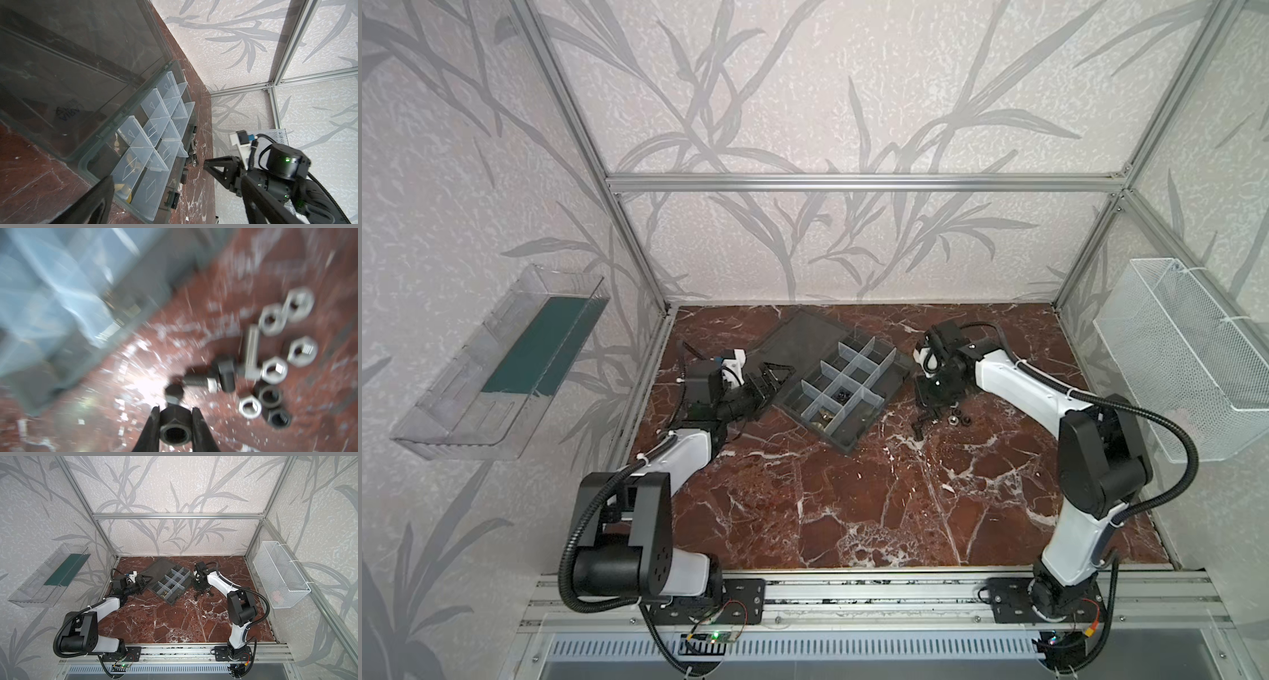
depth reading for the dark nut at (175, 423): 8 cm
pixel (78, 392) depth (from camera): 20 cm
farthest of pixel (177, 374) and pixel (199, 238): Pixel (177, 374)
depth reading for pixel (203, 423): 7 cm
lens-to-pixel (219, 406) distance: 16 cm
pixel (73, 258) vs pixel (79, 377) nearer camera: Pixel (73, 258)
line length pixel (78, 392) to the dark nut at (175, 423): 20 cm
